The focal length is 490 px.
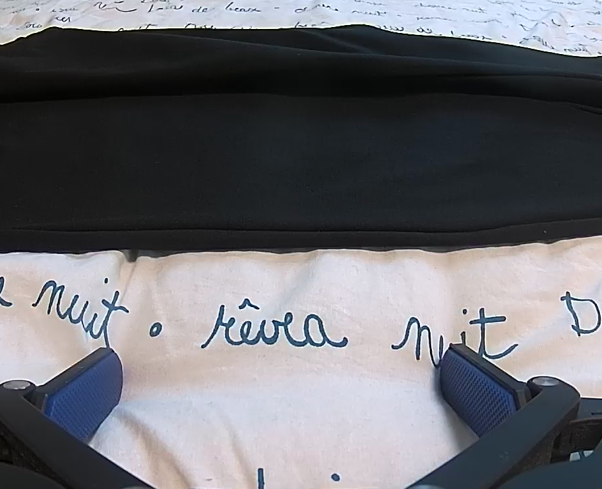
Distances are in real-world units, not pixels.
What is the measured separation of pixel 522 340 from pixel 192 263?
0.116 meters

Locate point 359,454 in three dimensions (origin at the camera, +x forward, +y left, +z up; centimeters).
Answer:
(11.9, -1.5, -5.4)

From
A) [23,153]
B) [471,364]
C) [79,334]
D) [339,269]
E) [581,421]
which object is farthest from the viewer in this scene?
[23,153]

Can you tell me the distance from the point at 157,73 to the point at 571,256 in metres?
0.219

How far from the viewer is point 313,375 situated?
14.0 centimetres

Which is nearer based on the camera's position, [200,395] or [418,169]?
[200,395]

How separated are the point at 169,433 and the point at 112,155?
130mm

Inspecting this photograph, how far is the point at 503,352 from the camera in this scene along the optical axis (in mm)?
147

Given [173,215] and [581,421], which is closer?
[581,421]

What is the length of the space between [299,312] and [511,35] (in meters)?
0.401

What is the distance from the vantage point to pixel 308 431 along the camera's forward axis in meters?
0.125

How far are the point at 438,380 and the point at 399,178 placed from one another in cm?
9.5

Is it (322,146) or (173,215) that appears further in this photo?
(322,146)

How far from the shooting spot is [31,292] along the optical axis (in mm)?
151

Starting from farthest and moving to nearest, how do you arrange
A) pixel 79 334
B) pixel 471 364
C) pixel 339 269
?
pixel 339 269, pixel 79 334, pixel 471 364

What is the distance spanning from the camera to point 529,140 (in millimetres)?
234

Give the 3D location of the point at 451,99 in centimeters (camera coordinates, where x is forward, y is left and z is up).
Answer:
(25.7, -8.3, 8.0)

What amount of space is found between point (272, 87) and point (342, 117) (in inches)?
1.69

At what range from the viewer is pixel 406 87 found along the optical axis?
254mm

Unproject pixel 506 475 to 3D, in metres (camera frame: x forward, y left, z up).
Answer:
(0.063, -0.031, -0.034)

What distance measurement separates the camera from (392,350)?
0.484ft

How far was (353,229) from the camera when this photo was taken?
182mm

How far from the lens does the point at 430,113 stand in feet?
0.799
